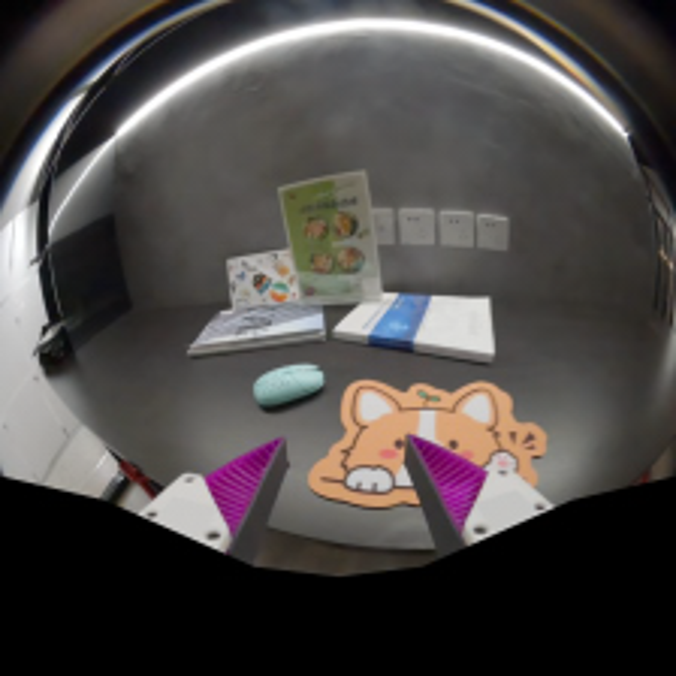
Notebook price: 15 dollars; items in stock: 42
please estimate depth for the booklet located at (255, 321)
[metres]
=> Around 0.603 meters.
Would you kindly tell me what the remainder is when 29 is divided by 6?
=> The remainder is 5.
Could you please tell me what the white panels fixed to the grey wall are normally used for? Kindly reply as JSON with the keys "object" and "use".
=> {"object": "wall power sockets", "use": "plugging in electrical devices to supply them with power"}
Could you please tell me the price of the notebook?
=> 15 dollars
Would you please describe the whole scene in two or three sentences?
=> A dark, rounded table stands against a grey wall, with books, upright picture cards, a light teal object and a cartoon animal mat on it. White power sockets are fixed to the wall, and a bright strip of light curves above. Two gripper fingers with purple ribbed inner faces reach in from the bottom of the view.
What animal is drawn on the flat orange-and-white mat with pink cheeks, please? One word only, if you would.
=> Dog
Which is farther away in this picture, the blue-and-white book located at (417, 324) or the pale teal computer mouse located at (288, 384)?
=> The blue-and-white book is farther.
